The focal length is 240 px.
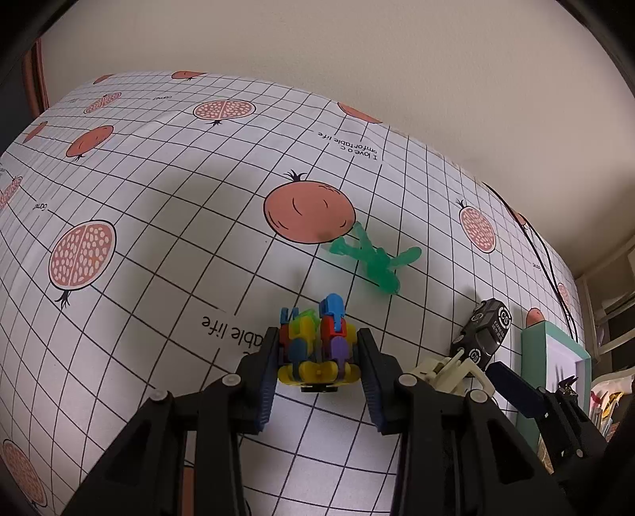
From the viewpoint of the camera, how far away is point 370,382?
8.8 centimetres

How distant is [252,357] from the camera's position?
0.094m

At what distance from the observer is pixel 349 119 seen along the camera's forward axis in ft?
0.851

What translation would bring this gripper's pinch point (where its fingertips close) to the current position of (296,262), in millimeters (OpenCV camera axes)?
(-12, -41, 25)

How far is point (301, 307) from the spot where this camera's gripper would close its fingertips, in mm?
21

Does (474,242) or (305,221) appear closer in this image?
(305,221)

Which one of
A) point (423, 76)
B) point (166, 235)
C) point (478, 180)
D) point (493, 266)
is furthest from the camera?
point (478, 180)

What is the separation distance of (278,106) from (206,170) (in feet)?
0.477

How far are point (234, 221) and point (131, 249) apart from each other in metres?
0.076

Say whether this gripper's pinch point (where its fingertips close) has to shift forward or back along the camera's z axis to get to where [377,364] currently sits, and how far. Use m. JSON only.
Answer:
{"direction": "back", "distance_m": 0.042}

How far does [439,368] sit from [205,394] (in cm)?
13.1

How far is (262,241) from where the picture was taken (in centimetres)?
15.6

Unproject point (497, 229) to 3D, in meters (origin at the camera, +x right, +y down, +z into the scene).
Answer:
(0.235, -0.057, 0.249)

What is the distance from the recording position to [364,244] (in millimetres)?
163

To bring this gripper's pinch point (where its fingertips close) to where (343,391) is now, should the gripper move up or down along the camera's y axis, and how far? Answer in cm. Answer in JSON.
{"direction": "down", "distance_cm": 3.2}

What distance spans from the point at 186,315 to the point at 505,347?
10.18 inches

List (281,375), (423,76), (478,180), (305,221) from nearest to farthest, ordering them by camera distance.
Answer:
(281,375) → (305,221) → (423,76) → (478,180)

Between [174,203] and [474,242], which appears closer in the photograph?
[174,203]

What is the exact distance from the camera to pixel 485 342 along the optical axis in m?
0.135

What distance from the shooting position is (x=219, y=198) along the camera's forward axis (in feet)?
0.535

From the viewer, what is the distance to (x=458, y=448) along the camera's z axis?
0.055m

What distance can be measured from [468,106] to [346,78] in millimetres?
185

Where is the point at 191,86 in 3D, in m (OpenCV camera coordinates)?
(-0.180, -0.270, 0.240)

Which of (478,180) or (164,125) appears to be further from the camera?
(478,180)

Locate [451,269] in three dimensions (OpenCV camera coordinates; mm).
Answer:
(118, -3, 190)

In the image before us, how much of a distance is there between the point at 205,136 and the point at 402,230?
8.01 inches

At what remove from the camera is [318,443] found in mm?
108
